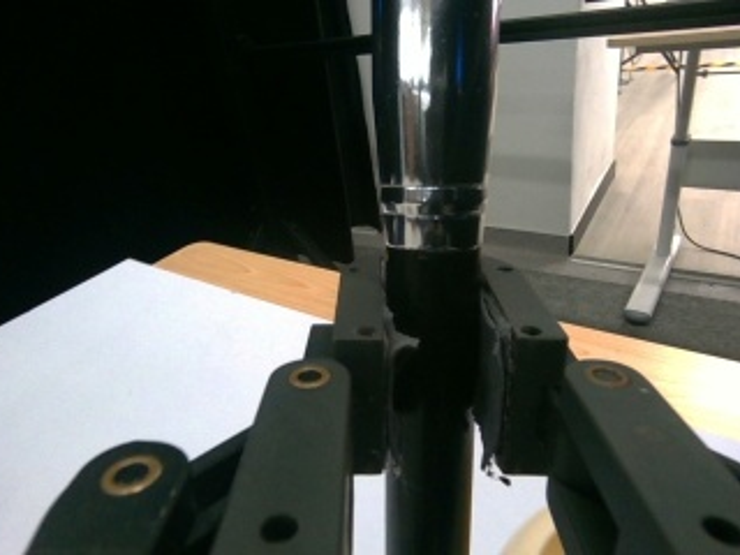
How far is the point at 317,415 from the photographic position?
0.206 feet

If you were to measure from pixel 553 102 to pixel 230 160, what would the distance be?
0.964 meters

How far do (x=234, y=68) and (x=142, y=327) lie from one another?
1.078m

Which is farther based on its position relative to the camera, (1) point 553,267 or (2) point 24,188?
(1) point 553,267

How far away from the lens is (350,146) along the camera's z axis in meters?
1.873

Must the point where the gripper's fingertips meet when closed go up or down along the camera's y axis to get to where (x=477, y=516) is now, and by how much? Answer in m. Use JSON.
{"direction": "down", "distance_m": 0.121}

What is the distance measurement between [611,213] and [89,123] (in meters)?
1.752

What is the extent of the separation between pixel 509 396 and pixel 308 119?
138.8 centimetres

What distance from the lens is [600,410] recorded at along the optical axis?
0.205 ft

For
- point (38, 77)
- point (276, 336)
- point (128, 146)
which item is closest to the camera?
point (276, 336)

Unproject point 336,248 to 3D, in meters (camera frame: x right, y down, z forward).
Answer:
(-0.104, -0.091, 1.584)

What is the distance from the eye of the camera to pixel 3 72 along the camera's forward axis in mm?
920

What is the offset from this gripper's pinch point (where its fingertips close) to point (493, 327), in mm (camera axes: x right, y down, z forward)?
(9, 2, -30)

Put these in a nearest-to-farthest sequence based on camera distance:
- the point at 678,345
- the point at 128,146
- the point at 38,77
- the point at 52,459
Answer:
the point at 52,459
the point at 38,77
the point at 128,146
the point at 678,345

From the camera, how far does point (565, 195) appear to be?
1.612 meters

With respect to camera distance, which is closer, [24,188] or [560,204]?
[24,188]

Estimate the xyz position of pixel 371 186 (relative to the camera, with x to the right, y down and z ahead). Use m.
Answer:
(0.006, -0.359, 1.980)

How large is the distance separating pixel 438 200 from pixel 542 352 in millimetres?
30

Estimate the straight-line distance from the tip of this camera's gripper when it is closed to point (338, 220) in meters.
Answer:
1.424

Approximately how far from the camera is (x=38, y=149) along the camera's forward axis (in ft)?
3.258

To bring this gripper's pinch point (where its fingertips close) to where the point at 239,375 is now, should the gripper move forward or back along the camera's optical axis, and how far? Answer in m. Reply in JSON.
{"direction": "forward", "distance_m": 0.287}

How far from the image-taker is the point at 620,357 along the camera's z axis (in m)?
0.375

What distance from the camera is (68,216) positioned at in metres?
1.068

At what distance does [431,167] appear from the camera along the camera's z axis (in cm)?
8.2

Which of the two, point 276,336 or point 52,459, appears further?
point 276,336

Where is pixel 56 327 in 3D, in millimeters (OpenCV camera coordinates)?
(-312, 50, 505)

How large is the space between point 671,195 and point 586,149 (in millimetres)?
336
